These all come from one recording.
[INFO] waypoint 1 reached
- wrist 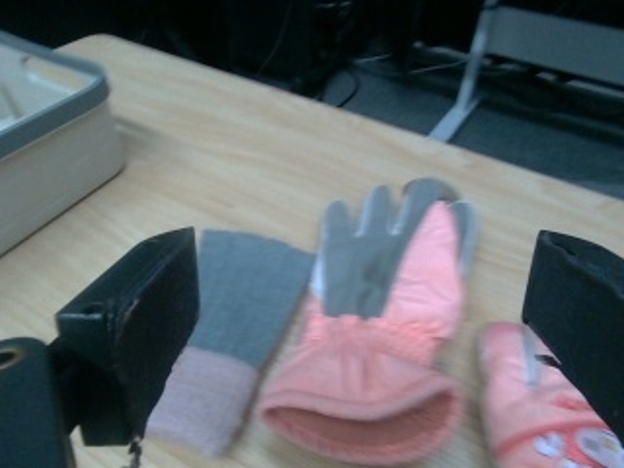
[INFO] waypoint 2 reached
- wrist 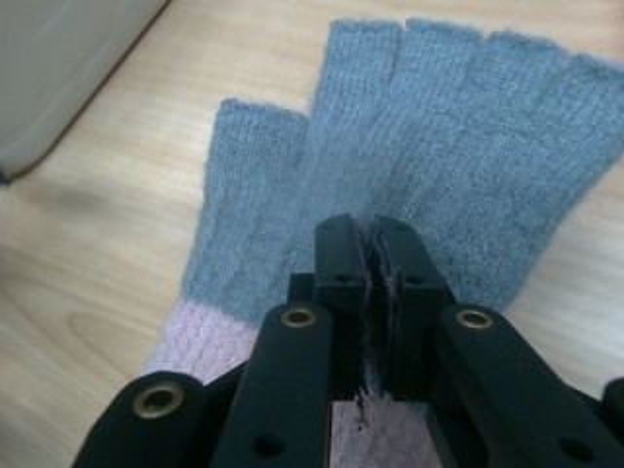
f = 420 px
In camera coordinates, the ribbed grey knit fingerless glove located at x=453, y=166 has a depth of 99 mm.
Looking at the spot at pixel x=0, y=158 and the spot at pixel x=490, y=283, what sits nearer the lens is the spot at pixel x=490, y=283.
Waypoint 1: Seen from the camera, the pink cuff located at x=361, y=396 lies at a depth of 202 mm.
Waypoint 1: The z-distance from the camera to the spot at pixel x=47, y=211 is 339 mm.
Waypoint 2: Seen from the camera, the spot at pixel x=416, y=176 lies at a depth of 100 mm.
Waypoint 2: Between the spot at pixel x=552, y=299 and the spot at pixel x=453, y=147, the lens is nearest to the spot at pixel x=453, y=147.
